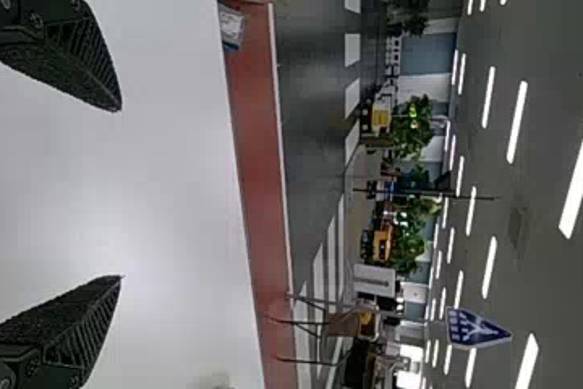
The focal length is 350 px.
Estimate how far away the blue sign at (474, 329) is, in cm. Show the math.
Physical size: about 52.9 cm
Edges: (447, 329), (504, 329)
Size in pixels = 504 - 447 = 57 px
Depth = focal length * physical size / size in pixels = 350 * 52.9 / 57 = 324.8 cm
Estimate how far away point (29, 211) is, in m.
0.34
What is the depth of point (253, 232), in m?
2.82
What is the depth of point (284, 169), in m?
3.46
